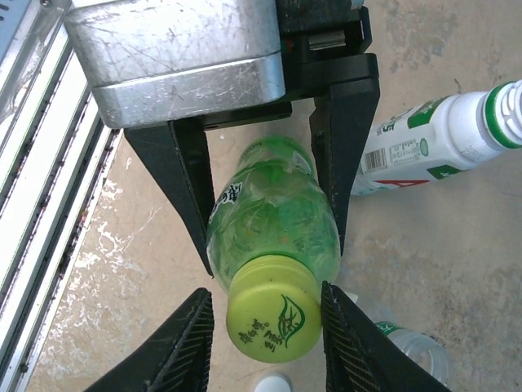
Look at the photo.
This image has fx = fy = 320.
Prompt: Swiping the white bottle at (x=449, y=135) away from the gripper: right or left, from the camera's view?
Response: right

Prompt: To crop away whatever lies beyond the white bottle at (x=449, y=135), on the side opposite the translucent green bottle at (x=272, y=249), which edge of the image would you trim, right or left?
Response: right

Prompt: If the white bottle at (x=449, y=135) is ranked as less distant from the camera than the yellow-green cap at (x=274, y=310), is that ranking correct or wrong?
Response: wrong

